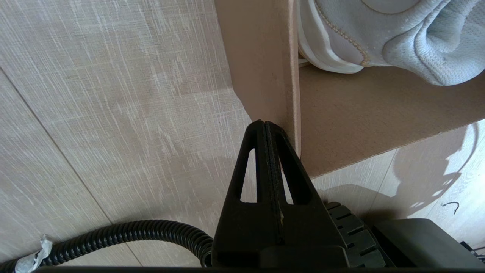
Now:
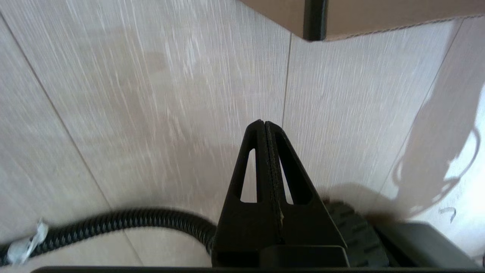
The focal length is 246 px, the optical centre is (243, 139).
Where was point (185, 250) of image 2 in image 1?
[187, 256]
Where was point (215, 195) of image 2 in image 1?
[212, 204]
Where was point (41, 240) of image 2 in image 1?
[46, 256]
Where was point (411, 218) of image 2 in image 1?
[412, 214]
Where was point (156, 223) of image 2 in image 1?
[154, 236]
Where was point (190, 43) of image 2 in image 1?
[175, 64]
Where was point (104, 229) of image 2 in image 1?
[105, 243]
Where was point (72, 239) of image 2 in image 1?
[75, 254]
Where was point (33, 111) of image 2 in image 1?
[28, 138]
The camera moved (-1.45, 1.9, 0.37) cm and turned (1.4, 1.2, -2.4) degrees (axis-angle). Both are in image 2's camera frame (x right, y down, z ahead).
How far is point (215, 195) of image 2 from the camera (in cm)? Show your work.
Same point in image 1: (212, 204)
Lens distortion: small
Corrected for the turn = (212, 204) rotated by (-1.4, -1.2, 2.4) degrees = (204, 209)
Disparity in y = 209 - 195 = 14 px
Pixels from centre = 209 - 139 = 70 px
Depth = (focal length * move down - pixels from centre * move ahead) / disparity = (246 * 1.9 - 70 * 0.37) / 14 = (467.4 - 25.9) / 14 = 441.5 / 14 = 31.5 cm
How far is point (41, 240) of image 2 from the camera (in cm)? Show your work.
Same point in image 1: (46, 256)
Lens distortion: small
Corrected for the turn = (46, 256) rotated by (-1.4, -1.2, 2.4) degrees = (30, 257)
Disparity in y = 257 - 240 = 17 px
Pixels from centre = 257 - 139 = 118 px
Depth = (focal length * move down - pixels from centre * move ahead) / disparity = (246 * 1.9 - 118 * 0.37) / 17 = (467.4 - 43.66) / 17 = 423.74 / 17 = 24.9 cm
